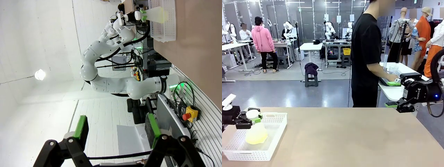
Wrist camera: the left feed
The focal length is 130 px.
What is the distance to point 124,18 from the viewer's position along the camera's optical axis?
687mm

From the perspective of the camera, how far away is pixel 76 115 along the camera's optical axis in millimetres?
2943

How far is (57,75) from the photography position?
4.09m

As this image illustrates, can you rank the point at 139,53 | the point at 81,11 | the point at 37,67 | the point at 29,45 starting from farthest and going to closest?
the point at 37,67 > the point at 29,45 > the point at 81,11 > the point at 139,53

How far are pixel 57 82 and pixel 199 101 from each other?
172.77 inches

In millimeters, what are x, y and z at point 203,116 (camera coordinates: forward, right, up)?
(553, 514, -175)

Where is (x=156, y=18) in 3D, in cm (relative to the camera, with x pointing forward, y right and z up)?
(58.8, 24.2, 36.4)

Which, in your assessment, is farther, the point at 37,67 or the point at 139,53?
the point at 37,67

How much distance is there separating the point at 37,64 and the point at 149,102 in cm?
371.3

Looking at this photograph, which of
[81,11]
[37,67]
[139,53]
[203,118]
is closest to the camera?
[203,118]

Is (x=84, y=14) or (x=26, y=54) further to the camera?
(x=26, y=54)

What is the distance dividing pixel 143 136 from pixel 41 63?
392.7 centimetres

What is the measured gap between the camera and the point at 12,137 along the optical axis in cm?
210.6

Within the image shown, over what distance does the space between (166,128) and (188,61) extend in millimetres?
703

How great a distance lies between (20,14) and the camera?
9.166 ft

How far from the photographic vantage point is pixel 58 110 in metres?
3.04

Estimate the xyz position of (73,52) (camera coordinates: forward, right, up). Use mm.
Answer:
(3741, -1183, 1024)

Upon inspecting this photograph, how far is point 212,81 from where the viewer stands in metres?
0.33

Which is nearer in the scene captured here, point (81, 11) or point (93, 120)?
point (93, 120)

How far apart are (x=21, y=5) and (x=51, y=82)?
2966mm

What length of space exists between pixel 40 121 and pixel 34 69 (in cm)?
207.4

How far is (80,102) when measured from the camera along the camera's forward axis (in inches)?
131.98

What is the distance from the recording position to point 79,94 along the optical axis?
3650 mm
